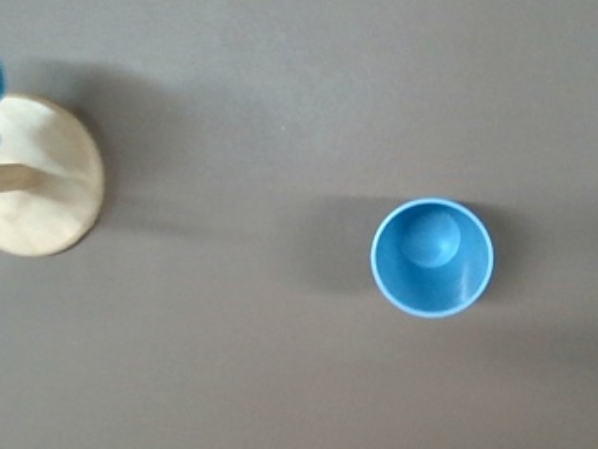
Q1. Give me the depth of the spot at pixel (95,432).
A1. ~605mm

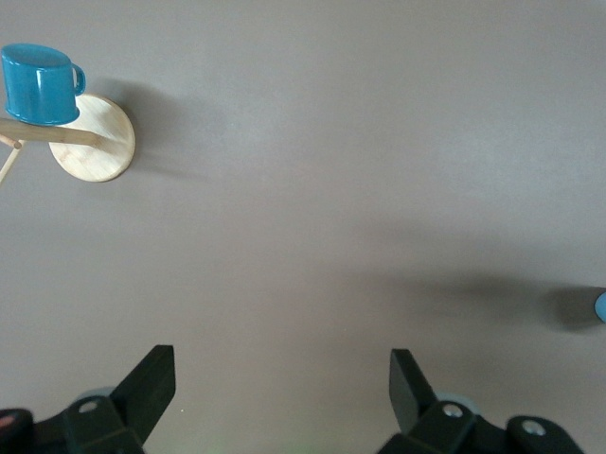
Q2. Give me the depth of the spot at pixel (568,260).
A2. ~592mm

